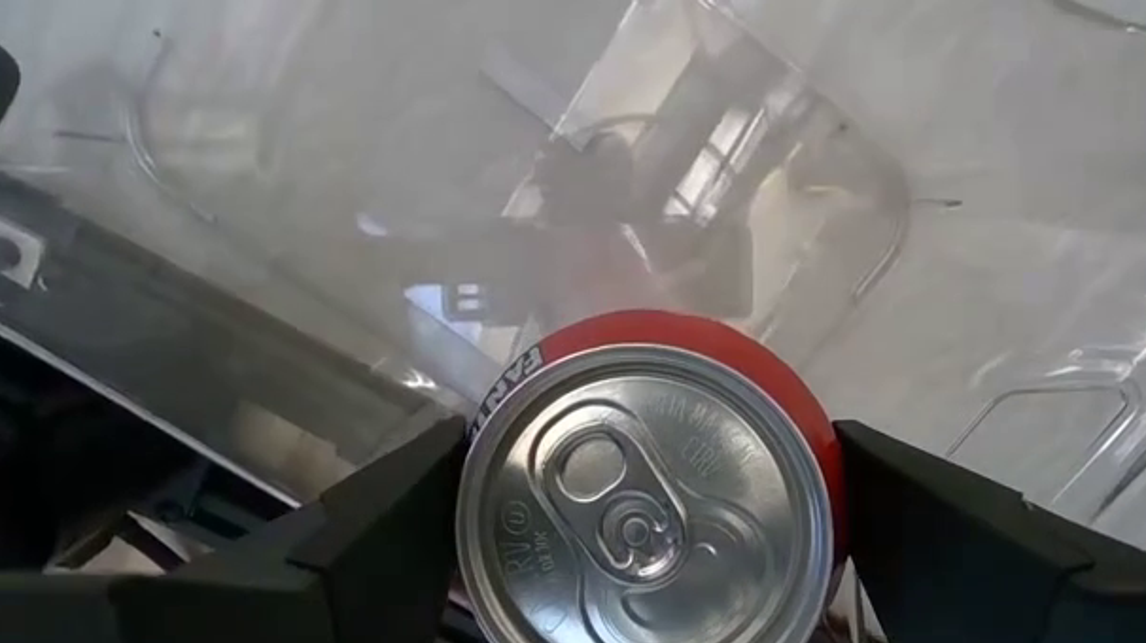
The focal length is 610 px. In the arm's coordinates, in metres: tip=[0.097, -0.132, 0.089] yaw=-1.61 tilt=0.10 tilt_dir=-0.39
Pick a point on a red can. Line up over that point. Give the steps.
Red can: pixel (647, 511)
Spot straight below the gripper: (661, 452)
Gap right in the image ≈ -0.004 m
Gap up in the image ≈ -0.001 m
Image right, in the arm's axes = (cos(yaw), sin(yaw)) = (cos(-1.61), sin(-1.61)) = (-0.039, -0.999)
Image up, in the arm's axes = (-sin(yaw), cos(yaw)) = (0.999, -0.039)
Move = gap right · image right + gap up · image up = -0.004 · (-0.039, -0.999) + (-0.001) · (0.999, -0.039) = (-0.001, 0.004) m
Target = tip + move = (0.097, -0.132) + (-0.001, 0.004) = (0.096, -0.128) m
Length of the move = √((-0.001)² + 0.004²) = 0.004 m
Lined up to begin with (within 0.02 m)? 0.004 < 0.02, so yes
